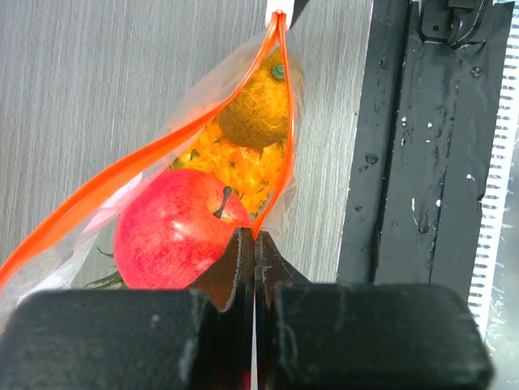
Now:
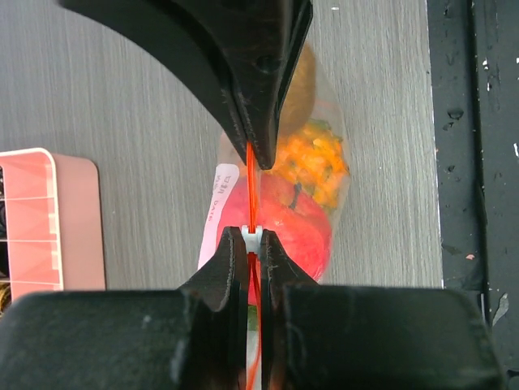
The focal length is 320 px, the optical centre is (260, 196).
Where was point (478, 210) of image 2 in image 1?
[373, 252]
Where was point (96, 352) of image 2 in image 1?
on the gripper
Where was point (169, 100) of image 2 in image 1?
[85, 68]
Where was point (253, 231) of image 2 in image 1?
moved
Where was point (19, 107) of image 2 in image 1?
out of view
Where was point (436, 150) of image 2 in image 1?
[349, 189]
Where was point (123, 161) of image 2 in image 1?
[10, 123]
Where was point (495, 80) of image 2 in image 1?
[408, 137]
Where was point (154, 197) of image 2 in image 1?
[43, 174]
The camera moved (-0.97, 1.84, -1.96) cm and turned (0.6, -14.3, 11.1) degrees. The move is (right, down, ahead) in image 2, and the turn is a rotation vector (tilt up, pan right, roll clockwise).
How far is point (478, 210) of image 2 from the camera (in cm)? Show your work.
In image 1: (373, 252)
Lens distortion: small
With the camera's turn undone = (373, 252) rotated by (-0.6, 14.3, -11.1) degrees = (485, 229)
Shift in y = 229 - 210 = 19 px
Pixels from centre = 229 - 196 = 33 px
Depth = (focal length * move down - pixels from centre * move ahead) / shift = (320 * 1.84 - 33 * (-1.96)) / 19 = (588.8 - (-64.68)) / 19 = 653.48 / 19 = 34.4 cm
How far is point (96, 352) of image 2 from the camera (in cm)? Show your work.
In image 1: it moves with the camera, so can't triangulate
Depth by eye ~ 3.0 cm
